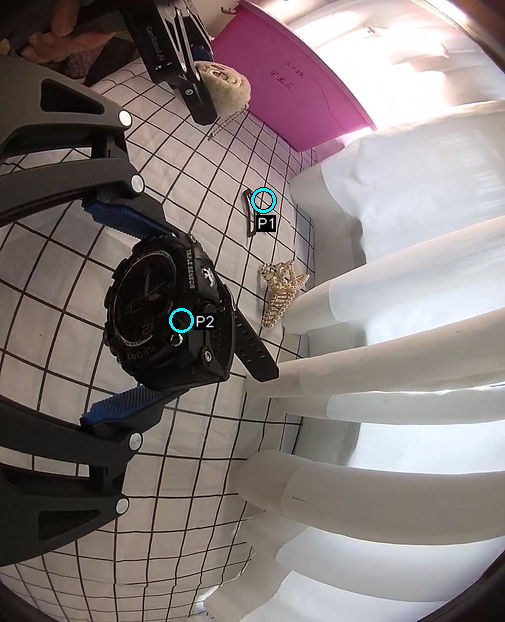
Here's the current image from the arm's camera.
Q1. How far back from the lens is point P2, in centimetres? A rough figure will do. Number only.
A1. 8

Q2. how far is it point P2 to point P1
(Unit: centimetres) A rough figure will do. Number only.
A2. 30

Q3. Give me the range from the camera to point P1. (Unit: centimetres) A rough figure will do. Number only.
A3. 32

